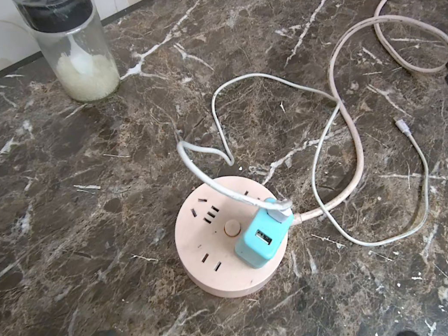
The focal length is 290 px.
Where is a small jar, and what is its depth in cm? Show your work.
Position in the image: (61, 17)
Endpoints: (40, 47), (98, 14)
Size in pixels = √((98 − 40)² + (47 − 14)²) = 67 px
Actual size ≈ 6.3 cm
Distance from the camera = focal length × actual size ÷ size in pixels = 290 × 6.3 ÷ 67 = 27.3 cm
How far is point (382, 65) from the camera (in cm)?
42.2
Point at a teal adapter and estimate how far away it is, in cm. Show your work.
Position in the image: (259, 241)
Endpoints: (249, 224), (280, 245)
Size in pixels = √((280 − 249)² + (245 − 224)²) = 37 px
Actual size ≈ 2.5 cm
Distance from the camera = focal length × actual size ÷ size in pixels = 290 × 2.5 ÷ 37 = 19.6 cm
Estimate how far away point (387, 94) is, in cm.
39.6
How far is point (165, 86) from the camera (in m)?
0.37
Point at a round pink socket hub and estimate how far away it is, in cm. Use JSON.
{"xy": [213, 218], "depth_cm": 26.2}
